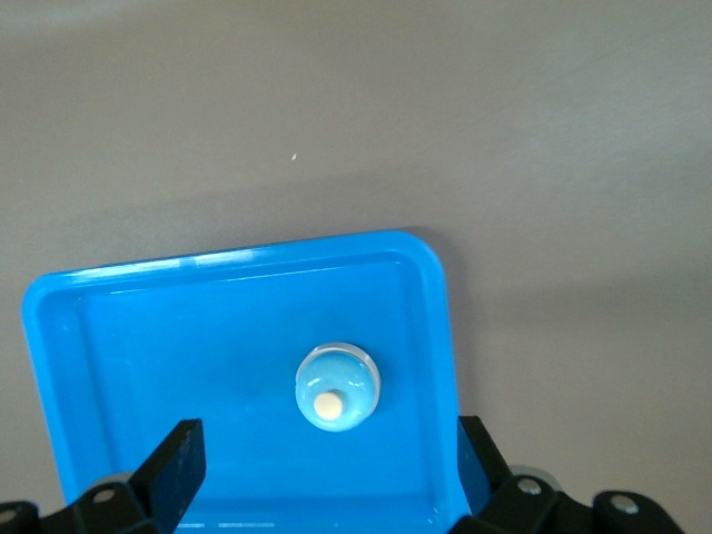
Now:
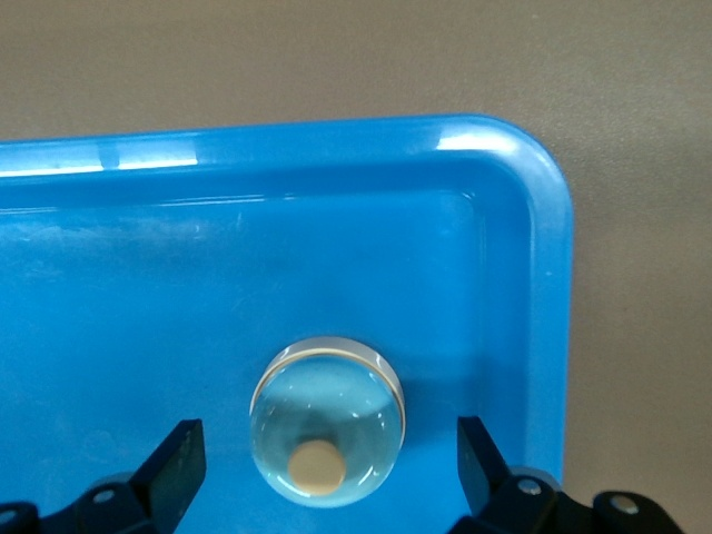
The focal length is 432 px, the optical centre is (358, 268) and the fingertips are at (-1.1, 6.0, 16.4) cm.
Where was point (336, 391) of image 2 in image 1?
[340, 369]
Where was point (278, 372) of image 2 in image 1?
[310, 361]
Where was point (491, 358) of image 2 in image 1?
[416, 348]
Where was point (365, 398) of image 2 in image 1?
[355, 373]
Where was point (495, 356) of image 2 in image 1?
[418, 347]
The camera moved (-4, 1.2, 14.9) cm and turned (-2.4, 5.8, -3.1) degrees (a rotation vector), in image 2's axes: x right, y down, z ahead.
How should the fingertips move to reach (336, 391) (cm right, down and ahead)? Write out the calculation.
In image 1: (340, 369)
Lens distortion: small
Corrected for the turn = (340, 369) rotated by (2.4, -5.8, 3.1) degrees = (291, 349)
Disparity in x = 291 - 336 = -45 px
Pixels from centre = 291 - 358 = -67 px
Depth = (focal length * move right - pixels from centre * move ahead) / disparity = (432 * (-4) - (-67) * 14.9) / (-45) = (-1728 - (-998.3)) / (-45) = -729.7 / (-45) = 16.2 cm
Right of the camera = (x - centre x) * depth / focal length = (336 - 358) * 16.2 / 432 = -0.8 cm
Down from the camera = (y - centre y) * depth / focal length = (391 - 268) * 16.2 / 432 = 4.6 cm
Offset = (right, down, depth) - fingertips = (-0.8, 4.6, 16.2) - (-1.1, 6.0, 16.4) = (0.3, -1.4, -0.2) cm
Between the fingers? maybe
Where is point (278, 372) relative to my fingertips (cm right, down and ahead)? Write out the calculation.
In image 1: (310, 361)
Lens distortion: small
Corrected for the turn = (310, 361) rotated by (2.4, -5.8, 3.1) degrees = (261, 340)
Disparity in y = 340 - 372 = -32 px
Pixels from centre = 340 - 268 = 72 px
Depth = (focal length * move down - pixels from centre * move ahead) / disparity = (432 * 1.2 - 72 * 14.9) / (-32) = (518.4 - 1072.8) / (-32) = -554.4 / (-32) = 17.3 cm
Right of the camera = (x - centre x) * depth / focal length = (278 - 358) * 17.3 / 432 = -3.2 cm
Down from the camera = (y - centre y) * depth / focal length = (372 - 268) * 17.3 / 432 = 4.2 cm
Offset = (right, down, depth) - fingertips = (-3.2, 4.2, 17.3) - (-1.1, 6.0, 16.4) = (-2.1, -1.8, 0.9) cm
Between the fingers? maybe
